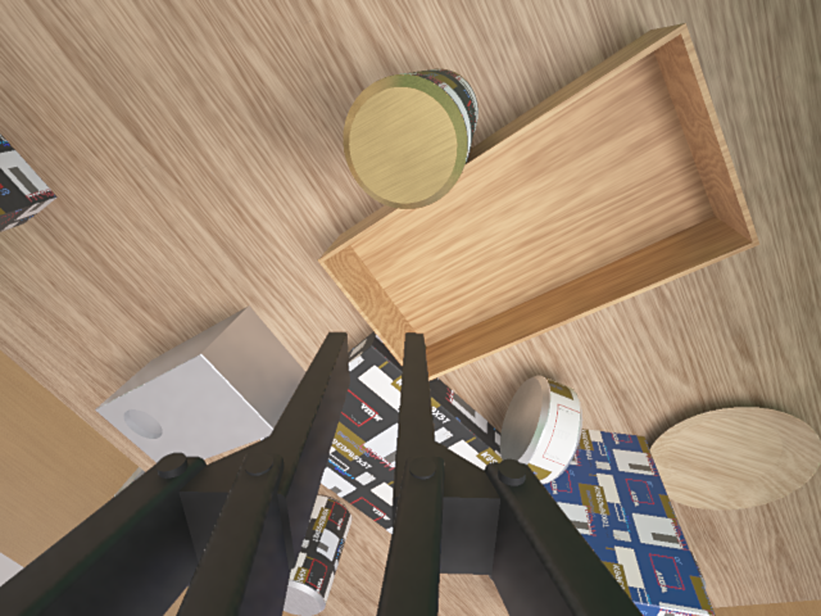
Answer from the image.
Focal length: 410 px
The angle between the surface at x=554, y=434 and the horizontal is 41°.
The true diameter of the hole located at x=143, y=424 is 3.9 cm.
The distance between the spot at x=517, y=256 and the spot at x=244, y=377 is 25.3 cm.
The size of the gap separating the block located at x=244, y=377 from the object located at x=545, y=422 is 19.8 cm.
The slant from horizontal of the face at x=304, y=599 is 1°.
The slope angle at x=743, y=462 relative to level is 0°.
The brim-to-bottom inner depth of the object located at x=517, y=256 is 4.9 cm.
